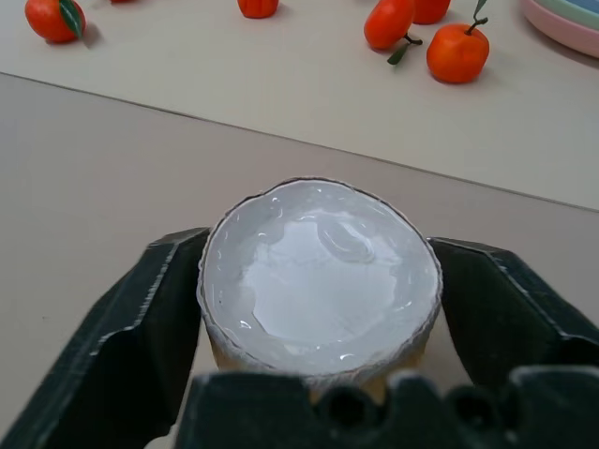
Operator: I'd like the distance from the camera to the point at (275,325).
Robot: 7.5 cm
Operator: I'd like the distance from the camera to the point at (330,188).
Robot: 9.8 cm
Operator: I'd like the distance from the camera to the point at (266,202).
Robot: 9.5 cm
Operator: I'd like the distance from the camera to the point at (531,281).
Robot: 6.7 cm
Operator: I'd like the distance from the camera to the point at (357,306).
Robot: 7.9 cm
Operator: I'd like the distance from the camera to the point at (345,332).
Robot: 7.5 cm
